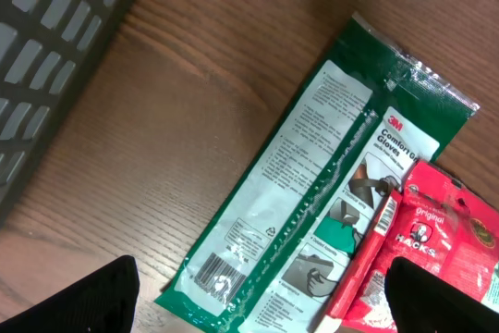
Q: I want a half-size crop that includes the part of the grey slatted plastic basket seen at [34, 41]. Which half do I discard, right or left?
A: right
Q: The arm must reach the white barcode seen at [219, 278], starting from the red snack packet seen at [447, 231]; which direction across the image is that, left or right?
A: left
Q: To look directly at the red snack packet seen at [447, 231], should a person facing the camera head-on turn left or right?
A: left
